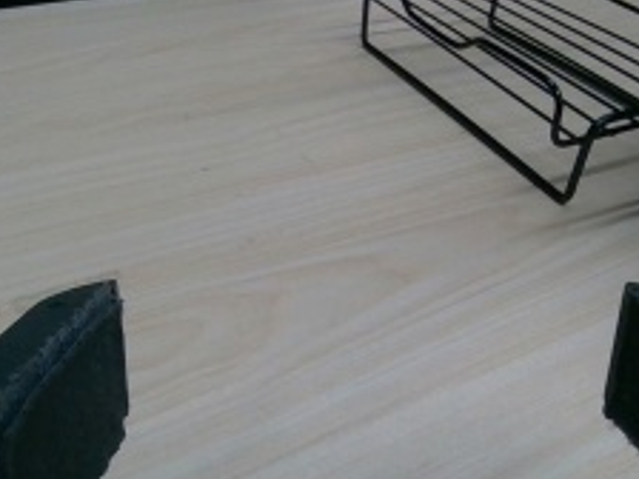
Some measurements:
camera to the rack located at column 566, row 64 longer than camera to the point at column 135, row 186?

yes

